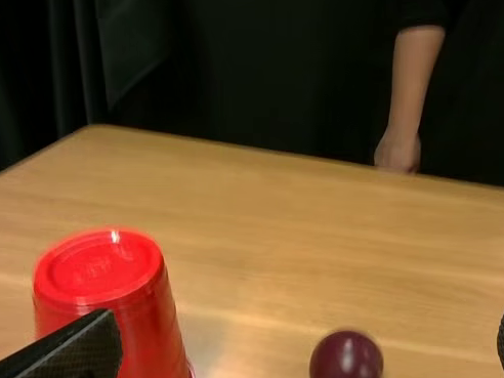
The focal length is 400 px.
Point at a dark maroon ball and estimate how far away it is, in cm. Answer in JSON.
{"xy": [346, 365], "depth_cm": 25.6}
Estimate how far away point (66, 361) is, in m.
0.066
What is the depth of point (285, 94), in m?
0.662
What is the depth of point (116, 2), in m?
0.640
